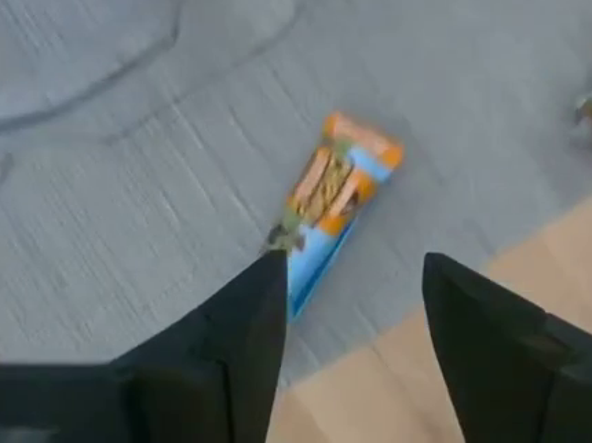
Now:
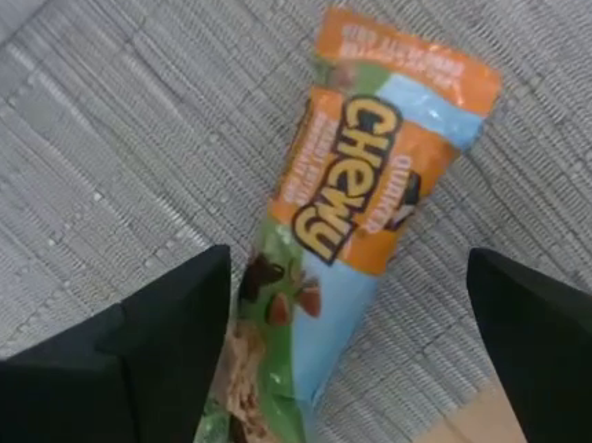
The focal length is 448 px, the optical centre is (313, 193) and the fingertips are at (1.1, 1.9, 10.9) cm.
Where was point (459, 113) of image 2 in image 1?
[382, 166]
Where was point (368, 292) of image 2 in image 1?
[329, 243]
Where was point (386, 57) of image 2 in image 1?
[354, 136]
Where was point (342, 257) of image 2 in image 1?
[318, 225]
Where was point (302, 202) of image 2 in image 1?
[303, 198]
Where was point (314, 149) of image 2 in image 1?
[313, 173]
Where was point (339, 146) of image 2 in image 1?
[325, 173]
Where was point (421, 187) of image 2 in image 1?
[359, 198]
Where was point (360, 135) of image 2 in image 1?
[335, 170]
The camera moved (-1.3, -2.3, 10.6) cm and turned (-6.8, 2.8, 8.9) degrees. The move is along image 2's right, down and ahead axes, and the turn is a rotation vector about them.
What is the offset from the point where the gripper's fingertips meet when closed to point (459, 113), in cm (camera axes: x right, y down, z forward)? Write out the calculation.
In image 1: (382, 166)
Lens distortion: small
Corrected for the turn = (382, 166) rotated by (6.8, -2.8, -8.9) degrees = (352, 104)
Shift in x = 352 - 459 = -107 px
Pixels from centre = 352 - 313 = 39 px
Depth = (focal length × move right - pixels from centre × move ahead) / shift = (448 × (-1.3) - 39 × 10.6) / (-107) = (-582.4 - 413.4) / (-107) = -995.8 / (-107) = 9.3 cm
Right of the camera = (x - centre x) × depth / focal length = (459 - 313) × 9.3 / 448 = 3.0 cm
Down from the camera = (y - centre y) × depth / focal length = (113 - 193) × 9.3 / 448 = -1.7 cm
Offset = (right, down, depth) - fingertips = (3.0, -1.7, 9.3) - (1.1, 1.9, 10.9) = (1.9, -3.6, -1.6) cm
Would the fingertips close on that exact spot? no
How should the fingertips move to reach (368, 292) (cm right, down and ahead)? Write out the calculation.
In image 1: (329, 243)
Lens distortion: small
Corrected for the turn = (329, 243) rotated by (6.8, -2.8, -8.9) degrees = (311, 188)
Shift in y = 188 - 292 = -104 px
Pixels from centre = 188 - 193 = -5 px
Depth = (focal length × move down - pixels from centre × move ahead) / shift = (448 × (-2.3) - (-5) × 10.6) / (-104) = (-1030.4 - (-53)) / (-104) = -977.4 / (-104) = 9.4 cm
Right of the camera = (x - centre x) × depth / focal length = (368 - 313) × 9.4 / 448 = 1.2 cm
Down from the camera = (y - centre y) × depth / focal length = (292 - 193) × 9.4 / 448 = 2.1 cm
Offset = (right, down, depth) - fingertips = (1.2, 2.1, 9.4) - (1.1, 1.9, 10.9) = (0.1, 0.2, -1.5) cm
Would the fingertips close on that exact spot? yes
